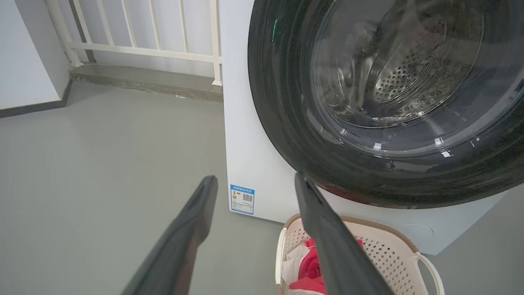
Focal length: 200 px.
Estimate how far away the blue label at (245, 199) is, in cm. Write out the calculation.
Physical size ≈ 6.5 cm
Edges: (230, 199), (254, 200)
Size in the image = √((254 - 230)² + (200 - 199)²) = 24 px
Distance = focal length · physical size / size in the image = 200 · 6.5 / 24 = 54.2 cm
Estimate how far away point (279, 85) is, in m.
0.317
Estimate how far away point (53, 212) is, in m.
0.538
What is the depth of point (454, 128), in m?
0.321
